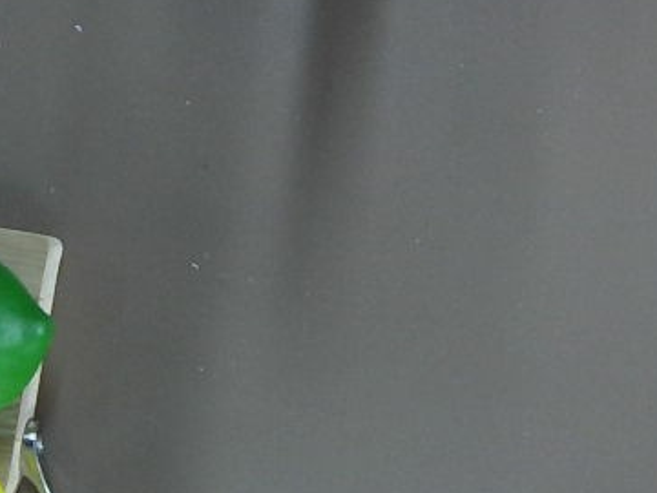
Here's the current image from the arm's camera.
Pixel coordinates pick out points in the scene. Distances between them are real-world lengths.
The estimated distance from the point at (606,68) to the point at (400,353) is 13 centimeters.
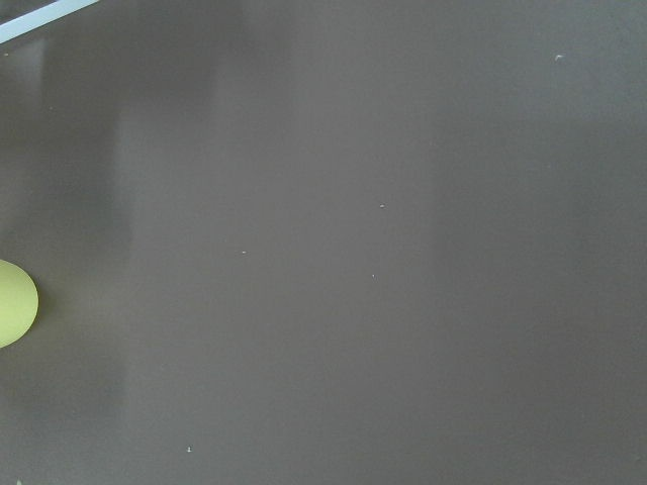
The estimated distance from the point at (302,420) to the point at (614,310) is 23 centimeters.
